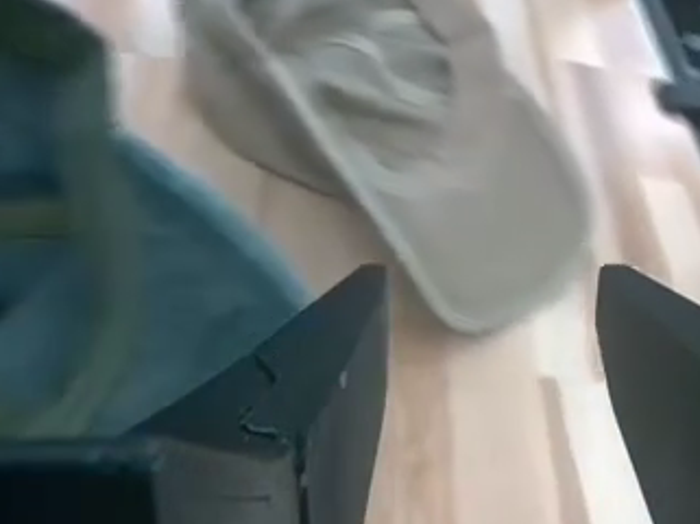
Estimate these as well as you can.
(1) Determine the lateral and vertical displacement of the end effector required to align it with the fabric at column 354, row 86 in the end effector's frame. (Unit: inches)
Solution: Left 2.1 inches and down 1.1 inches
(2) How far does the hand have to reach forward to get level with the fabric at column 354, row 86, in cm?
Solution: ~27.5 centimetres
